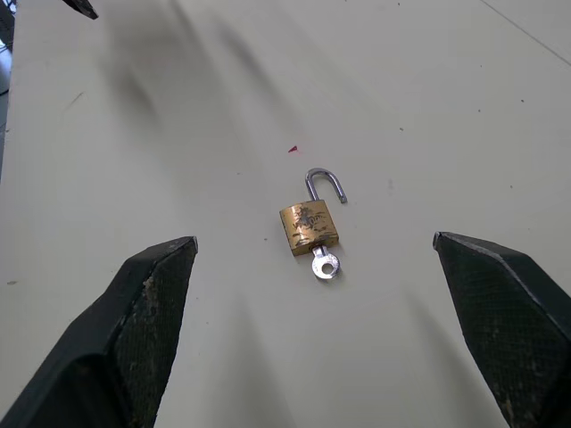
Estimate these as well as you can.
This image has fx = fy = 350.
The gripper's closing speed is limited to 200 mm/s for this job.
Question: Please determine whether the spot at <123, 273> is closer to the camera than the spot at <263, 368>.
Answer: Yes

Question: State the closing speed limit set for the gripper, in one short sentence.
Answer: The gripper's closing speed is limited to 200 mm/s.

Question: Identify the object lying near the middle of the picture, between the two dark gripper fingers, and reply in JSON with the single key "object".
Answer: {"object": "open padlock with a key in it"}

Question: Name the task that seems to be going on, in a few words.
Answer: Picking up or locking a padlock

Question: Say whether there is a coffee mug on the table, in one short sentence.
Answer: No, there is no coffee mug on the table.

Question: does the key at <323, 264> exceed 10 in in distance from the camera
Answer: No

